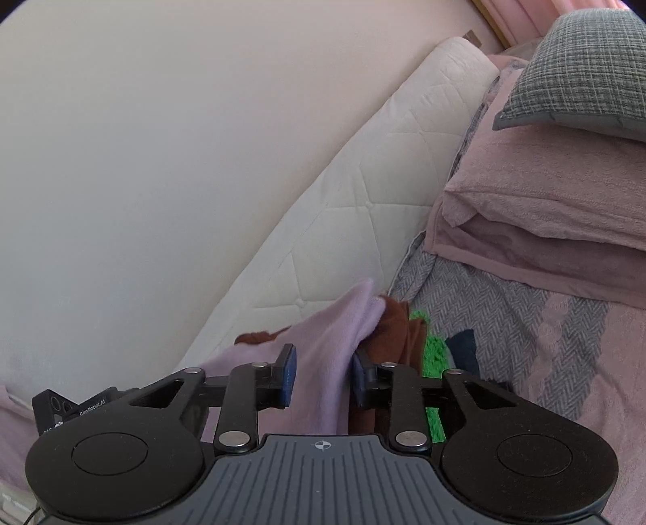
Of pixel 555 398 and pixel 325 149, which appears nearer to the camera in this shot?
pixel 555 398

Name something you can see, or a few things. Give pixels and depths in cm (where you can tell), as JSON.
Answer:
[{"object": "grey cushion", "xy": [582, 69]}, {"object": "bedspread", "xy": [505, 323], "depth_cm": 35.3}, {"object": "lilac cloth", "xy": [323, 351]}]

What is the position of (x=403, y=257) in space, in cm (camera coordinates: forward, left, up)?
(58.4, -16.2, 4.7)

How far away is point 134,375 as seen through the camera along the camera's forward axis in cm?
60.1

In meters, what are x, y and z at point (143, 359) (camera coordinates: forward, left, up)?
(0.609, 0.412, -0.182)

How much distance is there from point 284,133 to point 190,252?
353mm

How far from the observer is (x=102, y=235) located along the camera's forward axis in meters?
0.53

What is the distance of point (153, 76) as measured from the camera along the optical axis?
1.651ft

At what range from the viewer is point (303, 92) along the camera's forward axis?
0.67 metres

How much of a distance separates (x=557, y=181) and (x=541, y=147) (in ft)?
0.17

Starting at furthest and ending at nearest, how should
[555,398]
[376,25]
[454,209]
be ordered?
[376,25] → [454,209] → [555,398]

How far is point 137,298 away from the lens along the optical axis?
0.59 meters

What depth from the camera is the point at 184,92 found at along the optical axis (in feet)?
1.80

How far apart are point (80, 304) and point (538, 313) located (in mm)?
835

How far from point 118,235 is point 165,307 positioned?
192mm

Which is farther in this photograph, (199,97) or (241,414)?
(199,97)

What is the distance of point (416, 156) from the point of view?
619 mm

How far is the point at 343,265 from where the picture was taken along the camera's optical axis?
0.57m
